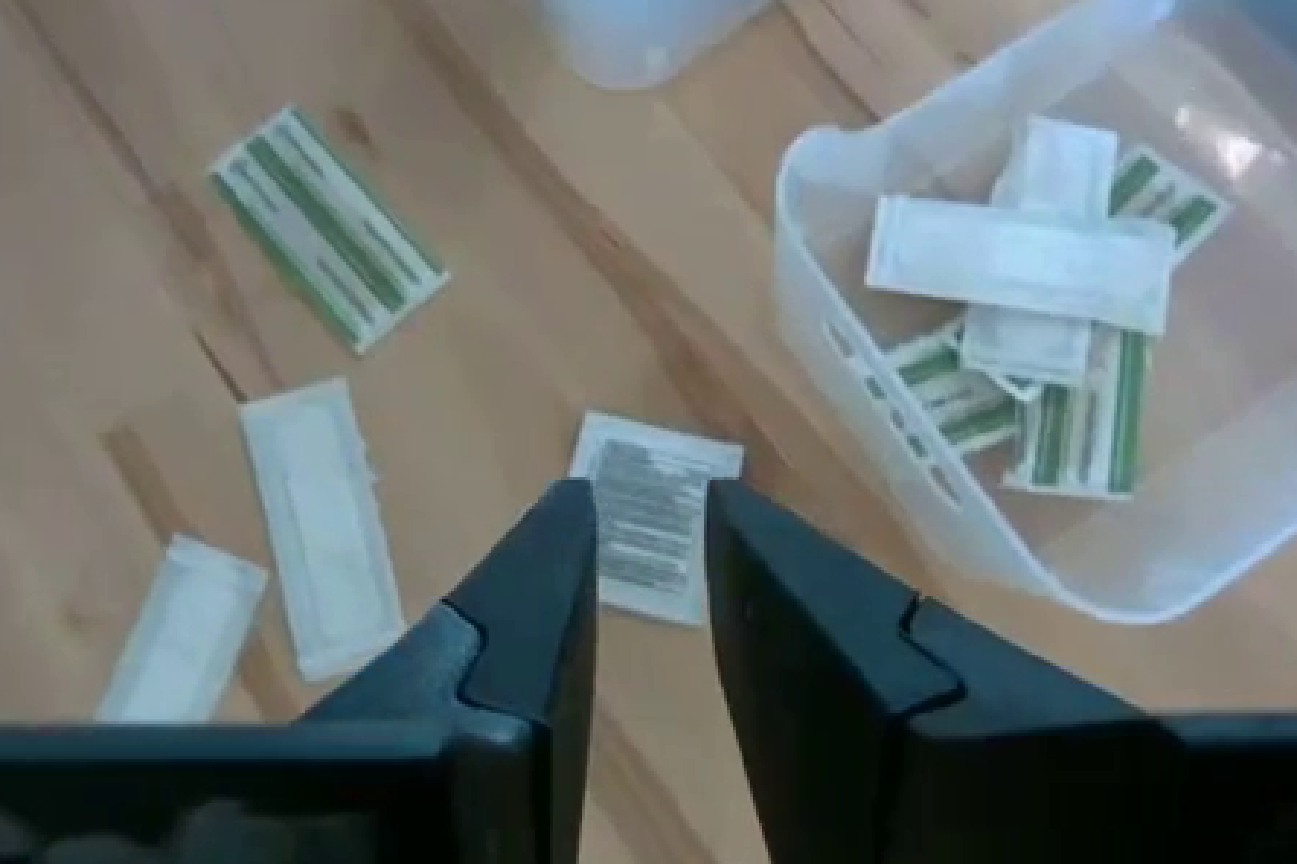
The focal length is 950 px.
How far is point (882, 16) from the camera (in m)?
0.331
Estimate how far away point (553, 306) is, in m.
0.310
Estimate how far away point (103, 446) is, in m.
0.305
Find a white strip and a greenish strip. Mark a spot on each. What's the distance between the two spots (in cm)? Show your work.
White strip: pixel (173, 670), depth ≈ 28.7 cm
Greenish strip: pixel (303, 286), depth ≈ 31.5 cm
Offset in the image plane ≈ 12.4 cm
Depth offset = 31.5 - 28.7 = 2.8 cm
Straight-line distance = sqrt(offset in the image plane^2 + depth offset^2) = sqrt(12.4^2 + 2.8^2) = 12.7 cm
